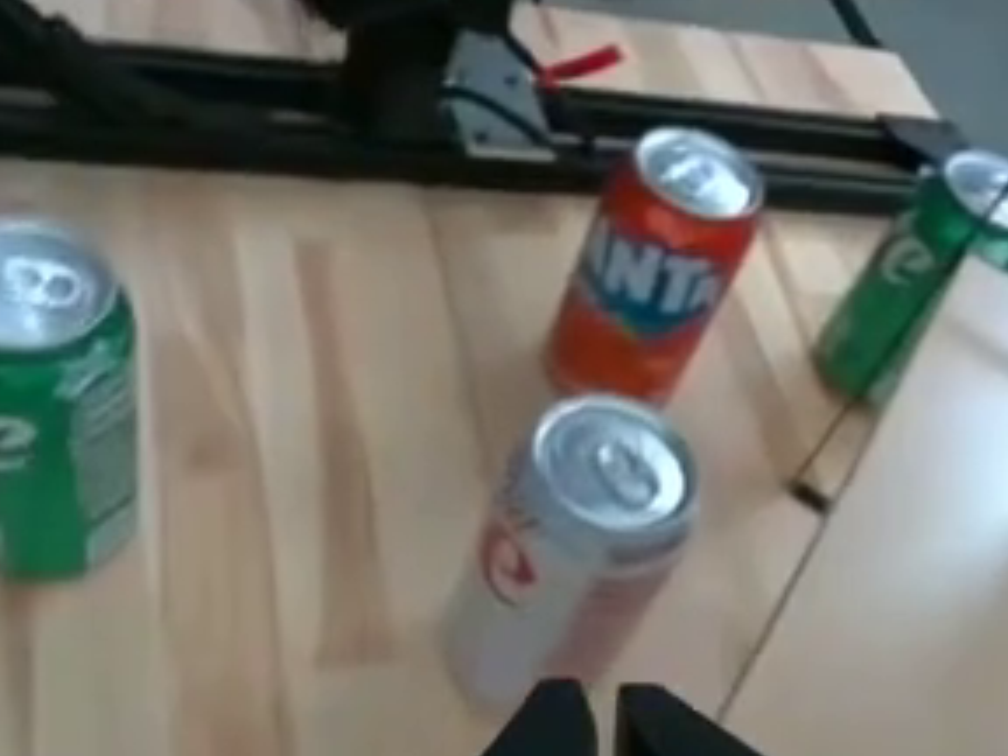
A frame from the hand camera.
The direct distance between the red can at [677, 218] and the Diet Coke can at [589, 519] works out to 16.2 centimetres.
The Diet Coke can at [589, 519] measures 5.7 centimetres across.
Of the red can at [677, 218] and the Diet Coke can at [589, 519], the one sitting further away is the red can.
The z-distance from the camera to the green can at [22, 316] is 32.6 centimetres.
